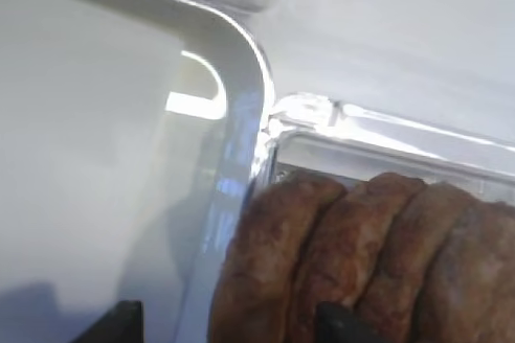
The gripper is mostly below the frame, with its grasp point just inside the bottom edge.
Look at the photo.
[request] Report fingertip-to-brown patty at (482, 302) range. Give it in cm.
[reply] 7.7
